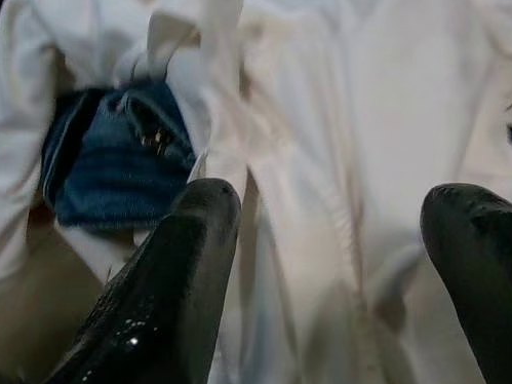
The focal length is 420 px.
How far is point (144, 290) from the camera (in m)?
0.062
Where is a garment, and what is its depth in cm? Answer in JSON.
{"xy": [118, 160], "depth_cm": 18.6}
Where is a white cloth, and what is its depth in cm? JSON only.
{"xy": [348, 63], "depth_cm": 17.9}
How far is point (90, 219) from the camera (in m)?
0.184
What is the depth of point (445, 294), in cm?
11.8
